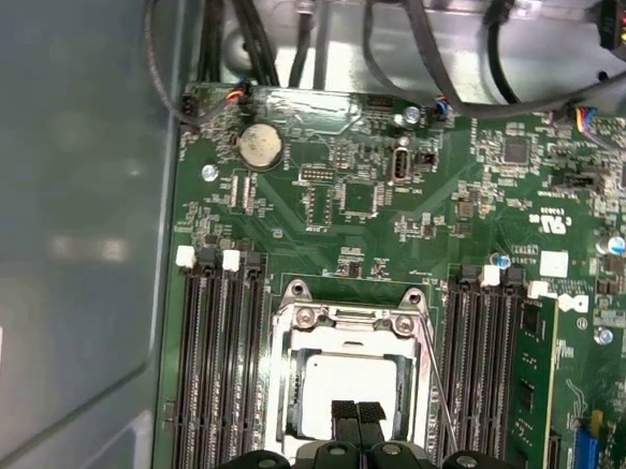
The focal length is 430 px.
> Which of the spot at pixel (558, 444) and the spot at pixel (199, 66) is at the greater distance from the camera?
spot at pixel (199, 66)
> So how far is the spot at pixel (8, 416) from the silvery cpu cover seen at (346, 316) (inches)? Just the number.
5.0
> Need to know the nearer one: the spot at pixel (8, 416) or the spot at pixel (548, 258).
spot at pixel (8, 416)
